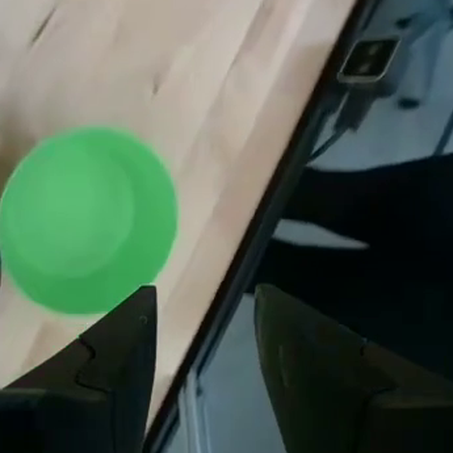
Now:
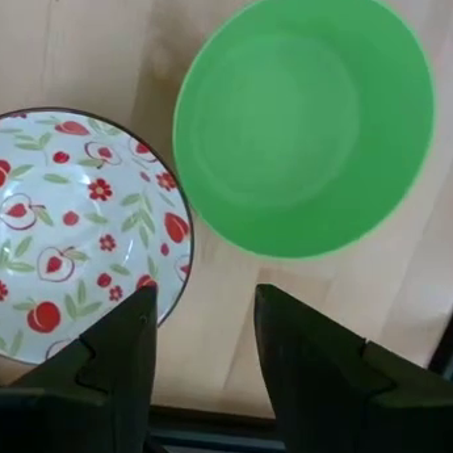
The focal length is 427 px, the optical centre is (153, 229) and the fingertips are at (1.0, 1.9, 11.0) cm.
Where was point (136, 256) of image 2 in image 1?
out of view
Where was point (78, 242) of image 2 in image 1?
out of view
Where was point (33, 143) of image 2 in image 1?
out of view
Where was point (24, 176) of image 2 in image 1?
out of view
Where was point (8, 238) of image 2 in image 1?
out of view
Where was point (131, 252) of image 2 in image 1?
out of view
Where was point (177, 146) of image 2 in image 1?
[1, 214]
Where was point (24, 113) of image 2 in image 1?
out of view
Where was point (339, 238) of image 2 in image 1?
[108, 304]
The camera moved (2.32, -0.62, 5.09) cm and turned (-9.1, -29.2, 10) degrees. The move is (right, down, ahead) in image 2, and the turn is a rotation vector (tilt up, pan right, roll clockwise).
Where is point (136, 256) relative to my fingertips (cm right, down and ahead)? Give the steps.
Match in image 1: out of view, so can't triangulate
Depth ≈ 20.4 cm
Right of the camera = (x − centre x) × depth ÷ focal length = (136 − 153) × 20.4 ÷ 427 = -0.8 cm
Down from the camera = (y − centre y) × depth ÷ focal length = (256 − 229) × 20.4 ÷ 427 = 1.3 cm
From the fingertips = (right, down, depth) − fingertips = (-0.8, 1.3, 20.4) − (1.0, 1.9, 11.0) = (-1.8, -0.6, 9.4) cm
Between the fingers? no
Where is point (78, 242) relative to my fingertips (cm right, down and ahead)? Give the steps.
Match in image 1: out of view, so can't triangulate
Depth ≈ 21.3 cm
Right of the camera = (x − centre x) × depth ÷ focal length = (78 − 153) × 21.3 ÷ 427 = -3.7 cm
Down from the camera = (y − centre y) × depth ÷ focal length = (242 − 229) × 21.3 ÷ 427 = 0.6 cm
From the fingertips = (right, down, depth) − fingertips = (-3.7, 0.6, 21.3) − (1.0, 1.9, 11.0) = (-4.7, -1.3, 10.3) cm
Between the fingers? no
